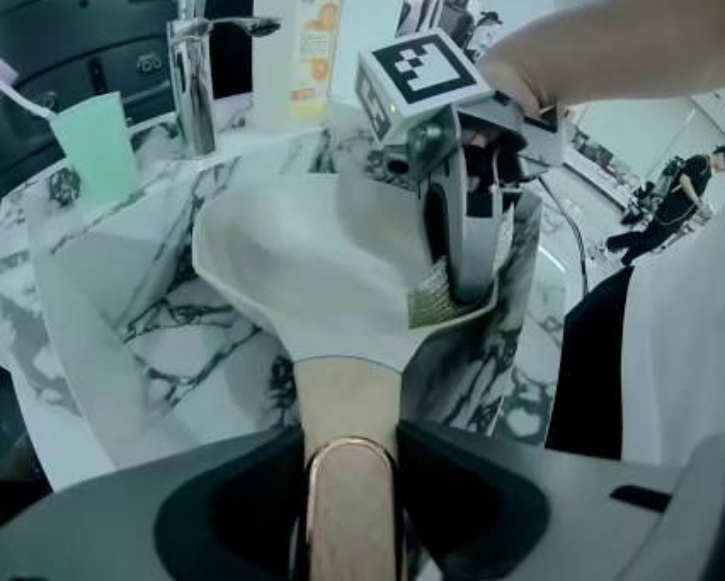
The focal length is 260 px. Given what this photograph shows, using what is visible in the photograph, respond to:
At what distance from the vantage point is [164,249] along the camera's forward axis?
0.809 feet

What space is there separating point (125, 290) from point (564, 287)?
42.0cm

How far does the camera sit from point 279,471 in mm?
67

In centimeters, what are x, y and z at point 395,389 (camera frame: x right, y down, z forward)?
(1.6, 4.5, 11.4)

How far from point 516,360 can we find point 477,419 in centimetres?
3.7

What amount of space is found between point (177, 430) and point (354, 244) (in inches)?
12.74

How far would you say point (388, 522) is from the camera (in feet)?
0.22

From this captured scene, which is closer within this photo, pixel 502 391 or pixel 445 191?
pixel 502 391

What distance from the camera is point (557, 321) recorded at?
0.15 m

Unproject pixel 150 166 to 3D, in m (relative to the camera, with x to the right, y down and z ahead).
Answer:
(-0.243, -0.149, 0.230)

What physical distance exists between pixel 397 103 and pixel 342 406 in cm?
16.8

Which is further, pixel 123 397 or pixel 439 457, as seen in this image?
pixel 123 397

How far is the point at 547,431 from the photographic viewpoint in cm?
10.0

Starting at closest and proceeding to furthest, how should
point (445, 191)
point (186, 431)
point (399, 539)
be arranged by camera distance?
point (399, 539) < point (445, 191) < point (186, 431)

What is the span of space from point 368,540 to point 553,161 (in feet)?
0.83

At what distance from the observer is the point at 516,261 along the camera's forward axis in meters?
0.23

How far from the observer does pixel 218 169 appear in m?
0.26

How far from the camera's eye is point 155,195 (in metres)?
0.21

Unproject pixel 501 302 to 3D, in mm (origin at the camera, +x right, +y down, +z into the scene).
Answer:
(115, 9, 202)

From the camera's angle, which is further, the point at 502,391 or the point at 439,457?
the point at 502,391

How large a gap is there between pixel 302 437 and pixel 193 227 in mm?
287

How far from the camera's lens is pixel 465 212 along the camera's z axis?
15.8 centimetres

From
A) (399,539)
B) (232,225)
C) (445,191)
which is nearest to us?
(399,539)
